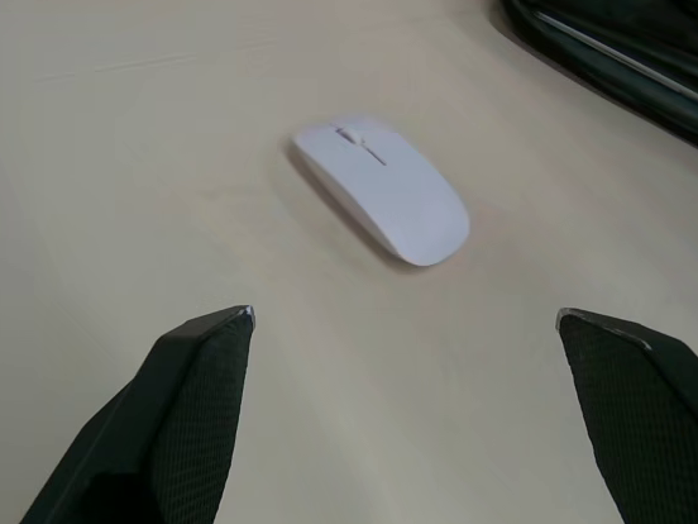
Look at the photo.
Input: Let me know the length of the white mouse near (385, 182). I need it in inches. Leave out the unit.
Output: 4.3
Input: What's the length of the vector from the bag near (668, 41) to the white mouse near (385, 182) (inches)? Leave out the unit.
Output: 11.7
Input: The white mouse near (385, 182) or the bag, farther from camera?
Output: bag
